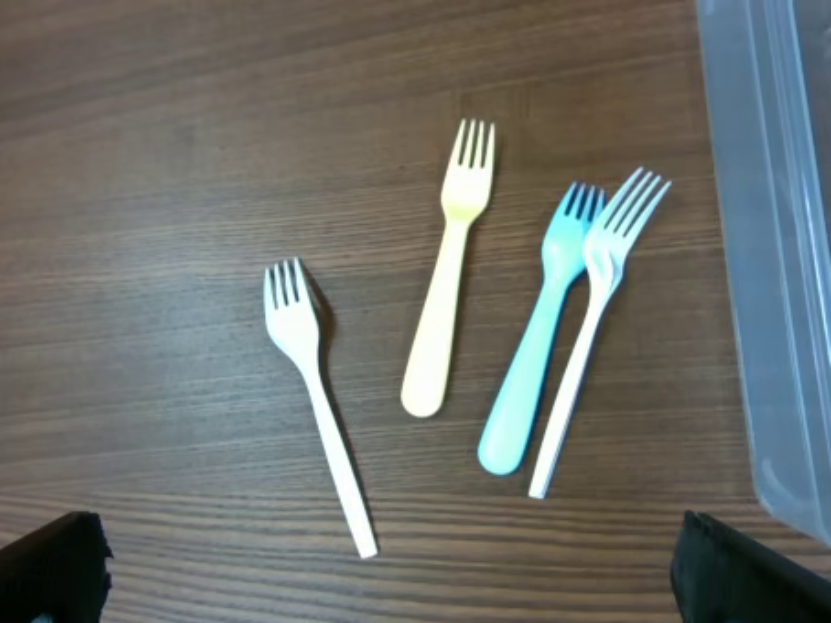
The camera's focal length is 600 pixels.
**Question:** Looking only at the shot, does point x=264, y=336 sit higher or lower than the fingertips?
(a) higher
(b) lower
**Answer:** (a)

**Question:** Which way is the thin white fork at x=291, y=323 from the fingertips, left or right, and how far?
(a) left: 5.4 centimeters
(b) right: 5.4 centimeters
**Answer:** (a)

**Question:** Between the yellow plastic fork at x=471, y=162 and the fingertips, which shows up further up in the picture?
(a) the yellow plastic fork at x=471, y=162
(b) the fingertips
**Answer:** (a)

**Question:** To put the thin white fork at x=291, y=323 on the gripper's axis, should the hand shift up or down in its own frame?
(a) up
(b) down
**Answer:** (b)

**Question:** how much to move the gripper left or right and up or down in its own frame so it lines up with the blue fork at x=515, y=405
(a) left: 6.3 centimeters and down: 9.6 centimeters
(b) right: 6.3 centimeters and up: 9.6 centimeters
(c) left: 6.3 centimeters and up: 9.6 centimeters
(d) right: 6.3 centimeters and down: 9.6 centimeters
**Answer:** (d)

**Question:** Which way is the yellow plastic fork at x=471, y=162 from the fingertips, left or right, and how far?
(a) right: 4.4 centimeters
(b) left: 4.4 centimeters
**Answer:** (a)

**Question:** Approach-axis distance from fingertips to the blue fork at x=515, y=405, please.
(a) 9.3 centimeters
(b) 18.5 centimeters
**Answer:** (b)

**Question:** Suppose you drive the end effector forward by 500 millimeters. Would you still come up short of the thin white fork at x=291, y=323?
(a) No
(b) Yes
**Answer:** (a)

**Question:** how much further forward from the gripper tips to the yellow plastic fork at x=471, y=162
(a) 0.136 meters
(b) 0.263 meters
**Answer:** (b)

